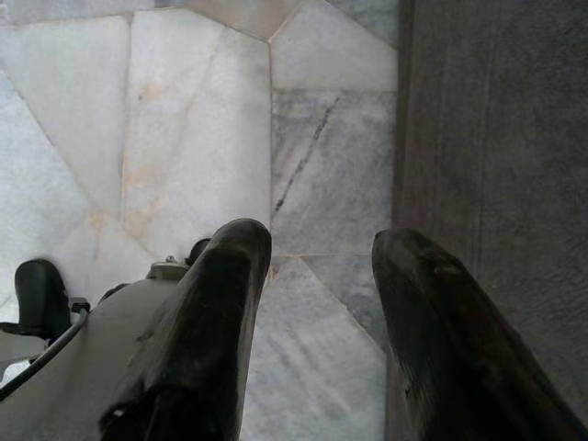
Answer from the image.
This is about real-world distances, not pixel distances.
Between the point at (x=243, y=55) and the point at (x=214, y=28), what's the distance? 6.7 cm.
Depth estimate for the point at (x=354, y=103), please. 65.6 cm.
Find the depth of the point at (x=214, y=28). 63.3 cm.
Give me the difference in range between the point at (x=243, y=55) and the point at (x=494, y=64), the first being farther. 36.2 cm.
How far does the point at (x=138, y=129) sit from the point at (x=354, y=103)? 37.9 cm.
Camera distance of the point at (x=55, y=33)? 61.1 cm.
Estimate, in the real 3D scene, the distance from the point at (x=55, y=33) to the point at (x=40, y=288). 42.3 cm.
